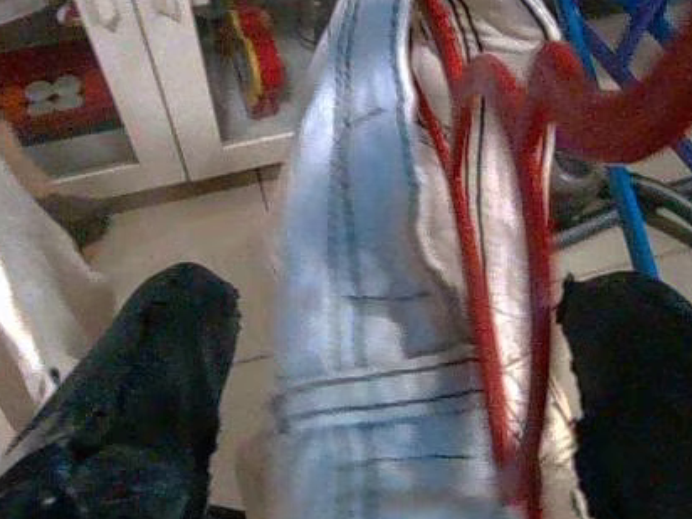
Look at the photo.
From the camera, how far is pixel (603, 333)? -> 8.9cm
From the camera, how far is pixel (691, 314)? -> 8.1cm
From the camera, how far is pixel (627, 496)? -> 7.6cm
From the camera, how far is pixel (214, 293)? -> 9.8cm
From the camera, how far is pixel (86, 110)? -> 97.2cm
